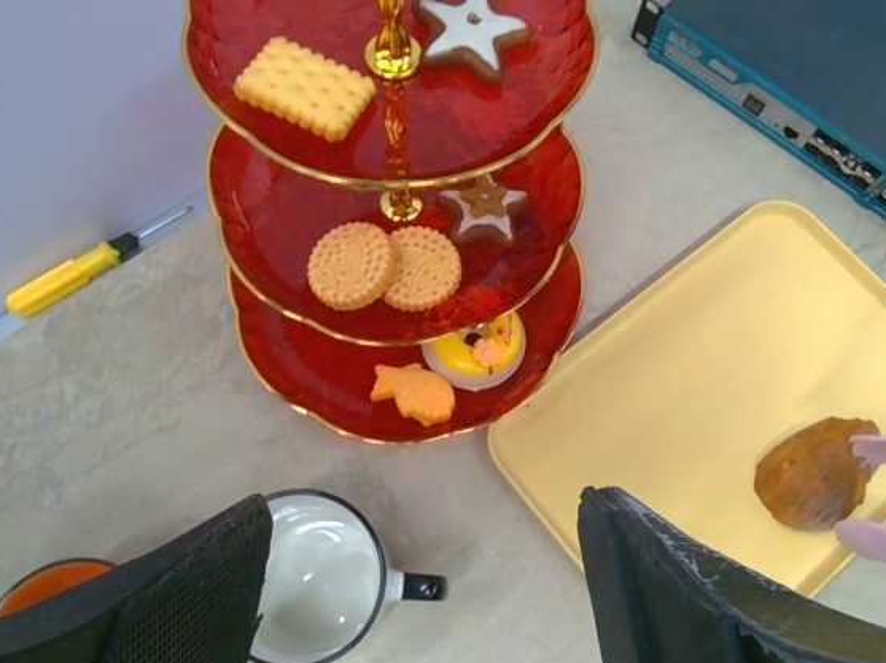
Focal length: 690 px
From the end effector fingertips to the yellow tray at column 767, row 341 it is 41 centimeters.
With the gripper as reference, the white mug sits to the left.
Compared with the fingertips, the square yellow biscuit at column 299, row 86 sits off to the side by 6 centimeters left.
Projected onto the approach axis, the distance from the fingertips to the white star biscuit at column 454, row 48 comes to 20 centimeters.
Straight-line range from the fingertips to the tan biscuit at column 425, row 282: 22 centimeters.
Moving straight along its axis, the tool tip reaches the level of the square yellow biscuit at column 299, row 86 after 18 centimeters.
